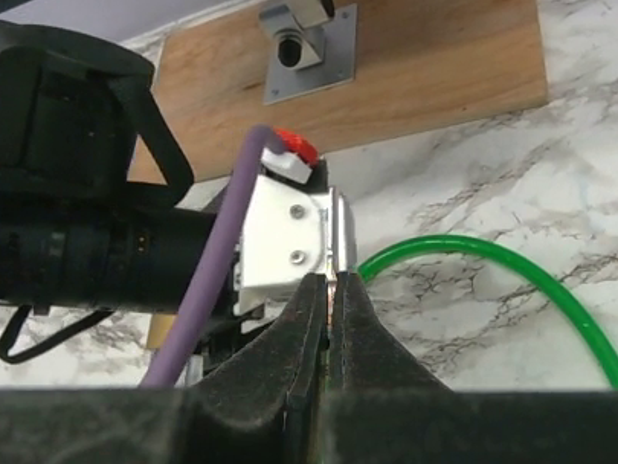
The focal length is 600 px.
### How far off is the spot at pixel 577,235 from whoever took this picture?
I'd estimate 40.4 centimeters.

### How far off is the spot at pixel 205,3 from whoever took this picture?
I'd estimate 75.6 centimeters.

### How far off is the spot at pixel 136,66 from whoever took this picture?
I'd estimate 26.5 centimeters.

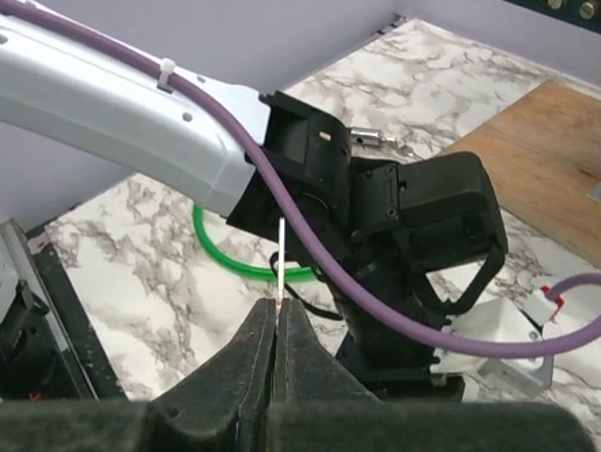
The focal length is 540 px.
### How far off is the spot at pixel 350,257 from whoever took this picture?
I'd estimate 33.2 centimeters.

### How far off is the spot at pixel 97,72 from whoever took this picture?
I'd estimate 26.5 centimeters.

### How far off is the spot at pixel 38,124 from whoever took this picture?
I'd estimate 27.5 centimeters.

